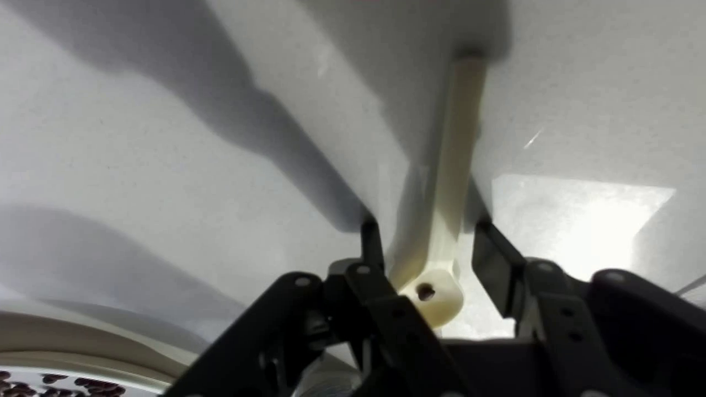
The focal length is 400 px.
From where the picture was taken, the surface at (583, 267) is about 18.6 centimeters away.
Out of the surface at (498, 157) and the white plate near (83, 361), closest to the camera is the surface at (498, 157).
The distance between the lens and the surface at (124, 53) is 11.3 centimeters.
